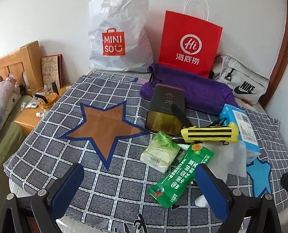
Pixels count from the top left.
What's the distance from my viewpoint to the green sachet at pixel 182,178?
About 19.6 cm
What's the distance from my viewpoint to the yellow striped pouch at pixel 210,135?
About 20.3 cm
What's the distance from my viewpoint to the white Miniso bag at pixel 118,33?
About 36.8 cm
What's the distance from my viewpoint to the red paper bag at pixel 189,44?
About 43.7 cm
